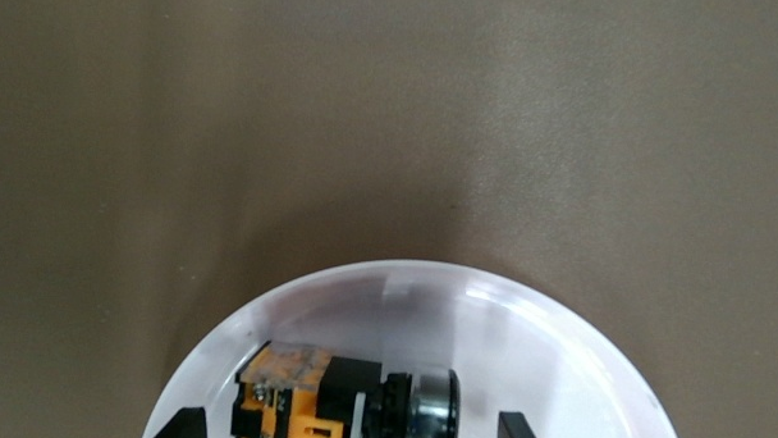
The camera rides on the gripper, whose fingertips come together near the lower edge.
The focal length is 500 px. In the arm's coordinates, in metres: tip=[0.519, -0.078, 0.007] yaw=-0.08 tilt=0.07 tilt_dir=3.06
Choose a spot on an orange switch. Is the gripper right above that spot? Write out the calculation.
Orange switch: pixel (337, 428)
Spot straight below the gripper: (356, 423)
Gap right in the image ~ -0.003 m
Gap up in the image ~ 0.008 m
Image right, in the arm's axes = (cos(yaw), sin(yaw)) = (cos(-0.08), sin(-0.08)) = (0.997, -0.080)
Image up, in the arm's axes = (-sin(yaw), cos(yaw)) = (0.080, 0.997)
Move = gap right * image right + gap up * image up = -0.003 * (0.997, -0.080) + 0.008 * (0.080, 0.997) = (-0.002, 0.008) m
New position = tip + move = (0.519, -0.078) + (-0.002, 0.008) = (0.517, -0.070) m
Length of the move = sqrt((-0.002)**2 + 0.008**2) = 0.008 m
Lined up (within 0.02 m)? 0.008 < 0.02, so yes
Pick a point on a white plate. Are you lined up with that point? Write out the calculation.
White plate: pixel (553, 356)
Spot straight below the gripper: (356, 423)
Gap right in the image ~ 0.066 m
Gap up in the image ~ 0.020 m
Image right, in the arm's axes = (cos(yaw), sin(yaw)) = (cos(-0.08), sin(-0.08)) = (0.997, -0.080)
Image up, in the arm's axes = (-sin(yaw), cos(yaw)) = (0.080, 0.997)
Move = gap right * image right + gap up * image up = 0.066 * (0.997, -0.080) + 0.020 * (0.080, 0.997) = (0.067, 0.015) m
New position = tip + move = (0.519, -0.078) + (0.067, 0.015) = (0.586, -0.063) m
Length of the move = sqrt(0.067**2 + 0.015**2) = 0.069 m
Lined up (within 0.02 m)? 0.069 >= 0.02, so no
